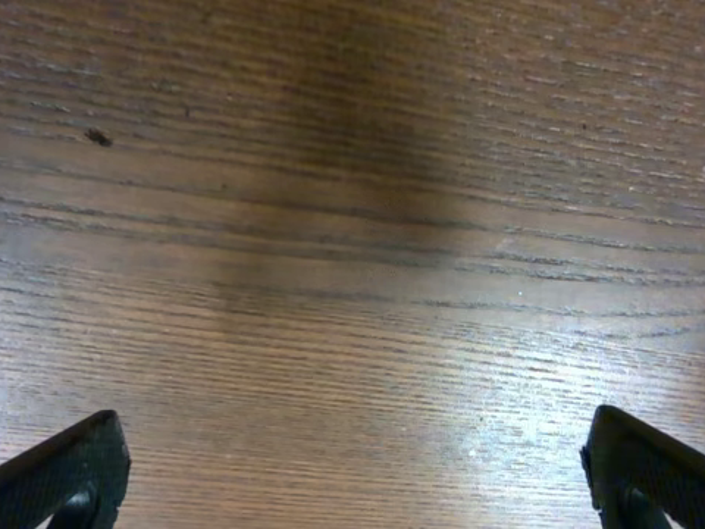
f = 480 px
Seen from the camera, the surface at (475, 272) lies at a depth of 11.9 centimeters.
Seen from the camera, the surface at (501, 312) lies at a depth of 12.4 centimeters.
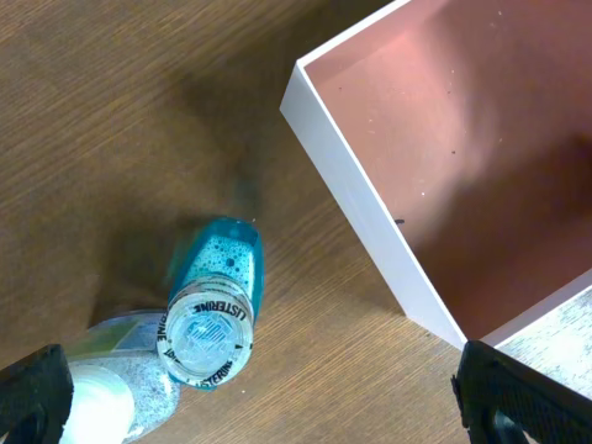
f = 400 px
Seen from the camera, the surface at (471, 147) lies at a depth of 32.1 centimeters.
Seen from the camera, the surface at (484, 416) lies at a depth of 8.8 centimeters.
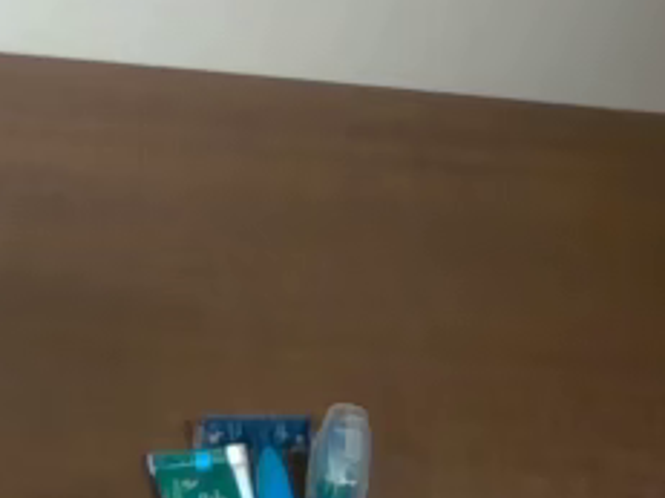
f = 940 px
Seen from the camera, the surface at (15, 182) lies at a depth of 46.6 centimeters.
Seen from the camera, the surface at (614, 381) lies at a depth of 41.7 centimeters.
